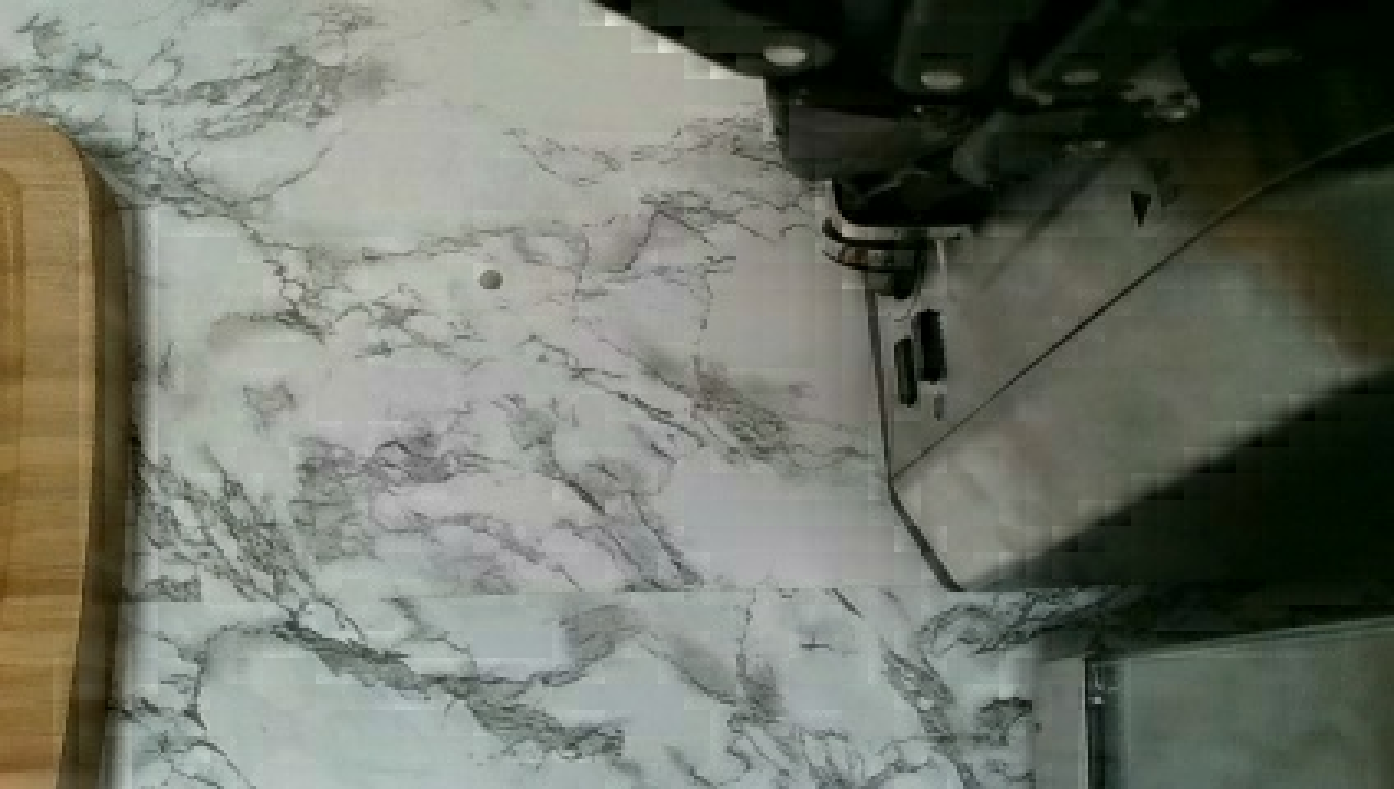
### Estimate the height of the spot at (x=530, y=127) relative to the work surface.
approximately 0 millimetres

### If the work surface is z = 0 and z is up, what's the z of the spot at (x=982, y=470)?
approximately 71 millimetres

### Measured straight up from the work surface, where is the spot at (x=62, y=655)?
approximately 18 millimetres

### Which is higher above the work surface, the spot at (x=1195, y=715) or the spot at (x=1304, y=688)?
the spot at (x=1304, y=688)

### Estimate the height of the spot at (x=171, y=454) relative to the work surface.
approximately 0 millimetres

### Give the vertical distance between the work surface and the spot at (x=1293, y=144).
approximately 165 millimetres

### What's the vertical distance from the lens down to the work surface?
approximately 259 millimetres

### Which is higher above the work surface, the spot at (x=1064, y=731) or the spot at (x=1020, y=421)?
the spot at (x=1020, y=421)

